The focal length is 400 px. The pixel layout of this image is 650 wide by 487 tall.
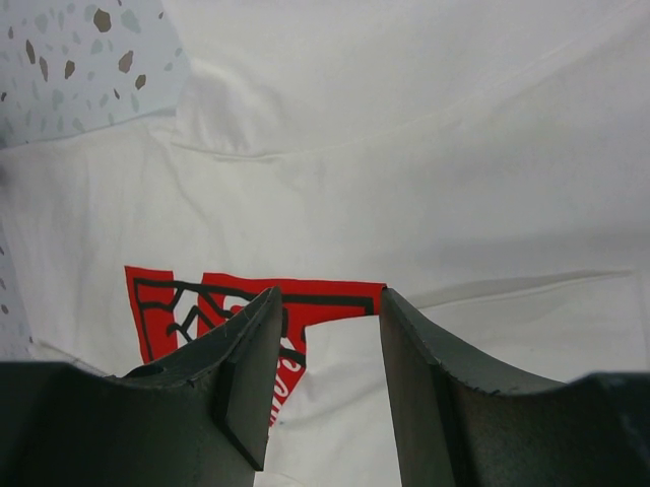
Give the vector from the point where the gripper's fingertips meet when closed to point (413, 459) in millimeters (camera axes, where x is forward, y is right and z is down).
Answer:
(-62, 19, 28)

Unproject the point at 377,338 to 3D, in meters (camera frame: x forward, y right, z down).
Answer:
(0.240, 0.026, 0.053)

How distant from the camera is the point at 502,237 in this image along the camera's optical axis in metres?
0.192

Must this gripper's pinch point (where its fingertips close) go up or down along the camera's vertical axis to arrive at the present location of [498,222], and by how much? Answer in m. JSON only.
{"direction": "up", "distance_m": 0.031}

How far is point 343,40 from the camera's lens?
0.210 meters

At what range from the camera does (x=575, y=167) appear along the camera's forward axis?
6.73 inches

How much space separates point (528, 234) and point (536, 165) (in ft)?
0.104

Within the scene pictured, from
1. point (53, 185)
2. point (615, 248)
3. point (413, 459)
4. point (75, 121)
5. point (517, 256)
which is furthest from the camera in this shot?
point (53, 185)

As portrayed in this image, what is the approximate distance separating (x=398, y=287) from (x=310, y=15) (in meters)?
0.157

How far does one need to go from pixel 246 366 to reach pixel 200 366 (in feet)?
0.048

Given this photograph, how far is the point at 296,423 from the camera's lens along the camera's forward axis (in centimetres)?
29.1

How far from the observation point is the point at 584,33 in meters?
0.159

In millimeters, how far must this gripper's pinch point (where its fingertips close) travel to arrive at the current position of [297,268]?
111

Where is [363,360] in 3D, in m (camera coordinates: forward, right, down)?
(0.249, 0.019, 0.069)

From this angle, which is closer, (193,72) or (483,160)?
(483,160)

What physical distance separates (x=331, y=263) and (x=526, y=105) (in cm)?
13.2

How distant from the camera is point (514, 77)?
175mm

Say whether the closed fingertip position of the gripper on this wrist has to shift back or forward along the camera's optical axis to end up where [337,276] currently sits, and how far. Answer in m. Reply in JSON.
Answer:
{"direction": "forward", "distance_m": 0.095}

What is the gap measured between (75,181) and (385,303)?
35.4 cm

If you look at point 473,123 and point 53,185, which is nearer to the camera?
point 473,123

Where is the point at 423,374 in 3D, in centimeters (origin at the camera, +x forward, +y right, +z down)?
(7.9, 1.8, 2.5)

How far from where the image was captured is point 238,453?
84 millimetres

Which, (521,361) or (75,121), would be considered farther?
(75,121)

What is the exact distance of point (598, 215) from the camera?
0.559ft

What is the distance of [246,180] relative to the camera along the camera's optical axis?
10.37 inches

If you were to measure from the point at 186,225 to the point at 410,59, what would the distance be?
199 mm

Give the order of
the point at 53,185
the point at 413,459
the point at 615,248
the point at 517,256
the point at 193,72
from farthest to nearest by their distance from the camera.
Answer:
the point at 53,185 → the point at 193,72 → the point at 517,256 → the point at 615,248 → the point at 413,459
